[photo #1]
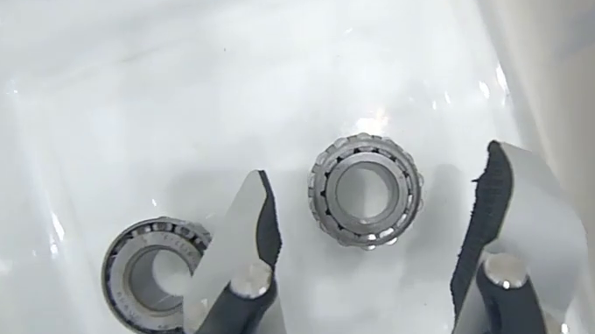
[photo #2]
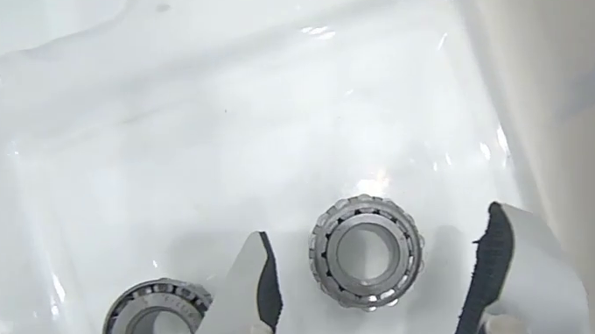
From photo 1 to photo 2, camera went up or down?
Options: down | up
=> up
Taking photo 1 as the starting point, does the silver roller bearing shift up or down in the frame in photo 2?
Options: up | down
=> down
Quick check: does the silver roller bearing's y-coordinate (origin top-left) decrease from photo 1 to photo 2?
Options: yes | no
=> no
